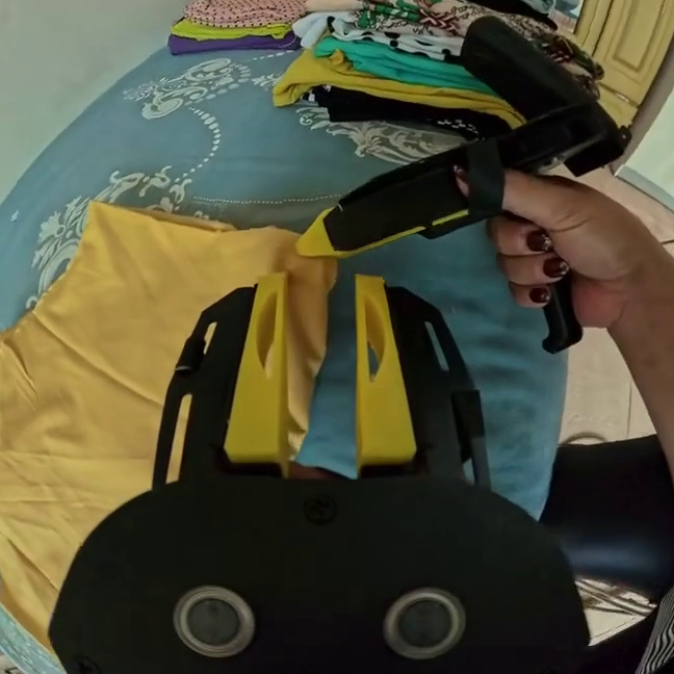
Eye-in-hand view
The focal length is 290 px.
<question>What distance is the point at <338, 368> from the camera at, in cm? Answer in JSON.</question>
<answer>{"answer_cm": 23.5}</answer>
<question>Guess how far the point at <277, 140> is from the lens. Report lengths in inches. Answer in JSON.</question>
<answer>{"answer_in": 13.3}</answer>
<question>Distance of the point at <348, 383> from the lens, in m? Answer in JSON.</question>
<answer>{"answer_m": 0.232}</answer>
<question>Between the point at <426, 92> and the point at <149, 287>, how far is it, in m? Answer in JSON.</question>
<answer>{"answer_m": 0.411}</answer>
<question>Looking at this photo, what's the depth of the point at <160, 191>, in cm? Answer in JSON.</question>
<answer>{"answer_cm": 31.0}</answer>
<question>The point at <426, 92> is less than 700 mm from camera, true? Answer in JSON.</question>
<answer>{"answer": true}</answer>
